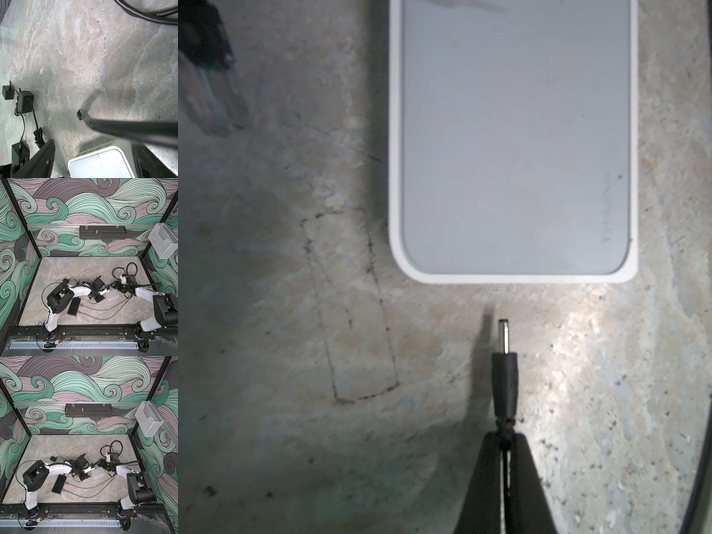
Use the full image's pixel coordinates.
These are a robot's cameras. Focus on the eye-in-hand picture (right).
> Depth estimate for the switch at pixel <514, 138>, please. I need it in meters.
Roughly 0.082 m.
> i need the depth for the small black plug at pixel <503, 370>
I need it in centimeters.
Roughly 8.9 cm.
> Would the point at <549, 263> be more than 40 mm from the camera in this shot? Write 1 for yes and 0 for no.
1
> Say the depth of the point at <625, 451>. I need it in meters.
Roughly 0.099 m.
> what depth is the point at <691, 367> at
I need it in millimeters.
Roughly 100 mm.
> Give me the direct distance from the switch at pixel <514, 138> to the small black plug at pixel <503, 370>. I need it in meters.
Roughly 0.063 m.
